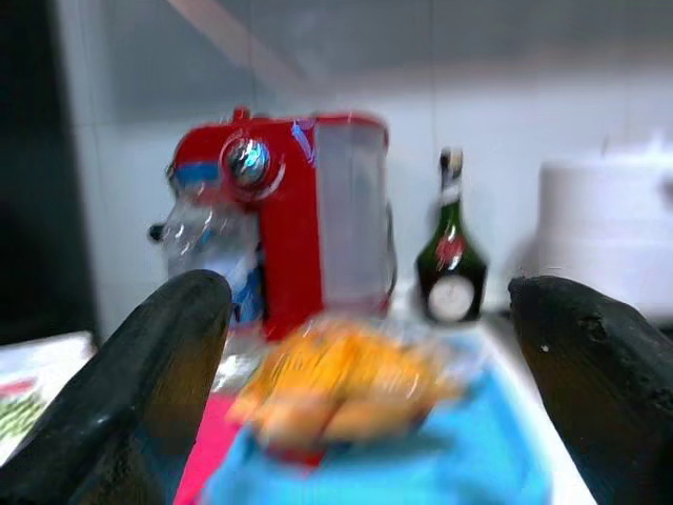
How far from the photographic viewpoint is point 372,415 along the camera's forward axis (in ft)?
0.55

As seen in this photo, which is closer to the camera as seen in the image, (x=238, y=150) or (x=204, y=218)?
(x=204, y=218)

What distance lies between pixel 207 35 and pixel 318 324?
0.58m

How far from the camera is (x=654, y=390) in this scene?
2.31 inches

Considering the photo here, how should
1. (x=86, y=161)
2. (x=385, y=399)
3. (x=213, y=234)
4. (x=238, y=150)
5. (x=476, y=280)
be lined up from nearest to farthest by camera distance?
(x=385, y=399)
(x=213, y=234)
(x=238, y=150)
(x=476, y=280)
(x=86, y=161)

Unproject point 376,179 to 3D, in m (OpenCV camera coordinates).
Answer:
(0.051, -0.081, 0.509)

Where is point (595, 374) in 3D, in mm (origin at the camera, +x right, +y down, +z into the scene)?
(43, 21, 69)

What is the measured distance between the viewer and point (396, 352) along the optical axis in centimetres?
17.7

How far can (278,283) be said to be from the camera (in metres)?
0.43

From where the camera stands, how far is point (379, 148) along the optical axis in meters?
0.51

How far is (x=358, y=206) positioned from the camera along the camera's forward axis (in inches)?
18.97

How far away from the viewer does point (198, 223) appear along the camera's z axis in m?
0.30

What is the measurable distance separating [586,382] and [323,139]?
0.40 m

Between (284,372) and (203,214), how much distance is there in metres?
0.16

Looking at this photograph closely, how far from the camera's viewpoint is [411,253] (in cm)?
61.6

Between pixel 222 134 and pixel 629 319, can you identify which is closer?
pixel 629 319

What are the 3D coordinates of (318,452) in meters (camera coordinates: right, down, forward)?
(-0.006, 0.085, 0.175)

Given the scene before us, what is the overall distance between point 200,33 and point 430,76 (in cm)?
35.2

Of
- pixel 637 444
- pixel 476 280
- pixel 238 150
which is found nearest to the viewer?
pixel 637 444

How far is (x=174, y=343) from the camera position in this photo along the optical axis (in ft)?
0.22

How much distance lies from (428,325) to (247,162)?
11.85 inches

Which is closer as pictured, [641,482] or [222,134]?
[641,482]
